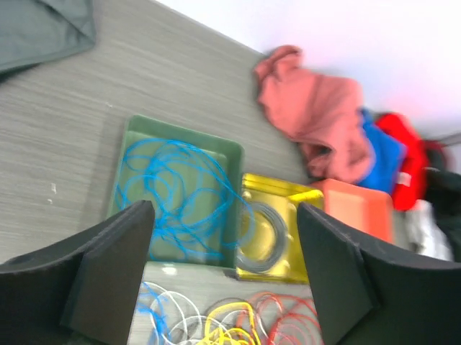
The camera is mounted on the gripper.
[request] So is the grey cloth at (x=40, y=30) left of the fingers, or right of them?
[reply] From what I can see, left.
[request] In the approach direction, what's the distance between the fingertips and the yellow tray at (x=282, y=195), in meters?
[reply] Approximately 0.233m.
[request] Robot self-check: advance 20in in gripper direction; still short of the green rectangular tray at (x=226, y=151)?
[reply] No
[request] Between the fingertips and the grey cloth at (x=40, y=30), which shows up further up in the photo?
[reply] The grey cloth at (x=40, y=30) is further up in the photo.
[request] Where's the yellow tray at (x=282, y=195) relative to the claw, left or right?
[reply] For the yellow tray at (x=282, y=195), it's right.
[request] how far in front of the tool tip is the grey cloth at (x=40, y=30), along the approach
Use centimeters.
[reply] About 31.2cm along the axis.
